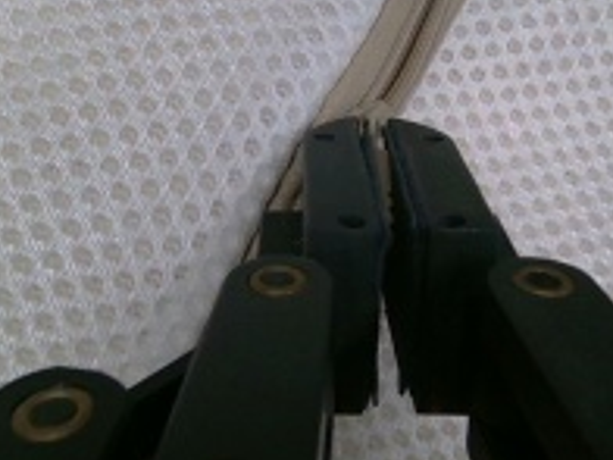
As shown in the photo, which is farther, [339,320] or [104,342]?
[104,342]

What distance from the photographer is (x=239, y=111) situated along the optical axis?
4.04 inches

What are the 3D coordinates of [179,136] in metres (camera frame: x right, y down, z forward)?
(-0.019, -0.014, 0.104)

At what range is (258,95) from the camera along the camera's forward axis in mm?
103

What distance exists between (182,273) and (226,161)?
0.058ft

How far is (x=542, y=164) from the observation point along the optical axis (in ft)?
0.353

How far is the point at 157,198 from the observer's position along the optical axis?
0.348 feet

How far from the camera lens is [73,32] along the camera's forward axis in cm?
11.0

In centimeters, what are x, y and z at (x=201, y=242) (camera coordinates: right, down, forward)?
(-1.5, 0.2, 10.1)

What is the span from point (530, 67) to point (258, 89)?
0.045 m

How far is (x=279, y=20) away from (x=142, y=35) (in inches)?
0.94

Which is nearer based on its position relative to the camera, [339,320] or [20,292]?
[339,320]

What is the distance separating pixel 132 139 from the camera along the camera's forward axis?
109mm

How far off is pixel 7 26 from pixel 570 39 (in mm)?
93

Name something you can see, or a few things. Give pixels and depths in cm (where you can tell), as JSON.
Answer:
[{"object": "mesh bag", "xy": [7, 117]}, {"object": "zipper", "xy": [426, 23], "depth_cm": 10.9}]

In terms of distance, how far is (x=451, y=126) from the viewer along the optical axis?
105 mm

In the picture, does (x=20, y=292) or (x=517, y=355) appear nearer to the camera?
(x=517, y=355)

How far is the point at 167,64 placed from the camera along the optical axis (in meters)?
0.108
